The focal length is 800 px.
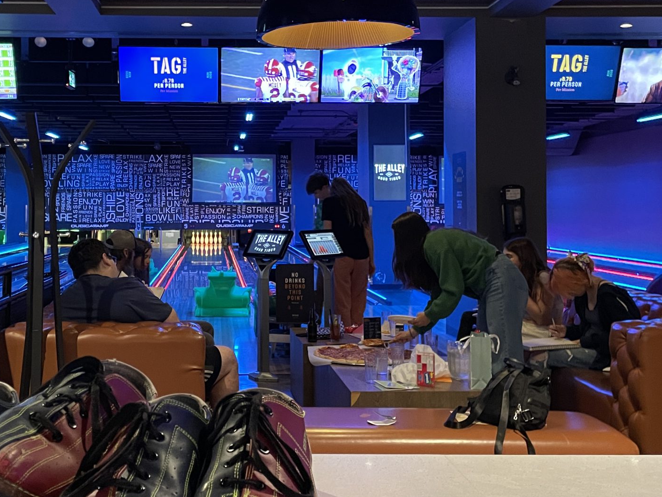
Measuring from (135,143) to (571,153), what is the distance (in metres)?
11.5

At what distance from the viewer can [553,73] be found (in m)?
7.57

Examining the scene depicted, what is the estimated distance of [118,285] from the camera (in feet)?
12.1

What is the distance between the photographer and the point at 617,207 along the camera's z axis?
18.5 meters

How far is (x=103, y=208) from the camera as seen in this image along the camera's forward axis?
23.1m

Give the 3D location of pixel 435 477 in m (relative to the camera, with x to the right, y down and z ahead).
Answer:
(0.12, 0.28, 1.04)

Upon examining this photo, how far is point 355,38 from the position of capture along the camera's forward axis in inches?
170

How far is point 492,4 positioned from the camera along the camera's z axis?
22.7 ft

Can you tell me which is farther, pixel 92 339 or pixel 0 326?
pixel 0 326

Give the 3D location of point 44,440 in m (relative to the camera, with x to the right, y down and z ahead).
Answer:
(-0.28, 0.19, 0.77)

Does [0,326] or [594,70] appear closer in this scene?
[0,326]

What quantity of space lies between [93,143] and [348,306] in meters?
15.7

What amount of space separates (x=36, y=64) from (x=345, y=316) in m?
3.72

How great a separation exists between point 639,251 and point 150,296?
15406 millimetres

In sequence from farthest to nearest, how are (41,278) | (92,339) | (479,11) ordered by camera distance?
(479,11), (92,339), (41,278)

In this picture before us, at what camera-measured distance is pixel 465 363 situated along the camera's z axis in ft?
12.3

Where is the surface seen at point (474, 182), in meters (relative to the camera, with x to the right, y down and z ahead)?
(1.23, -0.58, 7.09)

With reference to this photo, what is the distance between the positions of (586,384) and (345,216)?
3.29 metres

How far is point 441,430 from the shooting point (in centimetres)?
301

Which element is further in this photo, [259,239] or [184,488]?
[259,239]

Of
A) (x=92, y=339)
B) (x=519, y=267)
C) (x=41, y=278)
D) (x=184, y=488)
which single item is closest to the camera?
(x=184, y=488)

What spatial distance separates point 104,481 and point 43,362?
2548mm

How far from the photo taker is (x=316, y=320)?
5365 mm
